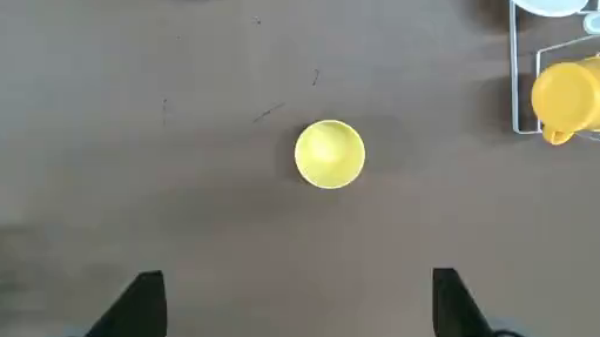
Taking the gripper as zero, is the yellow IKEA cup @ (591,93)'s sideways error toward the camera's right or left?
Right
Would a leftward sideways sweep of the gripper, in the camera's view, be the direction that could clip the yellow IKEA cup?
No
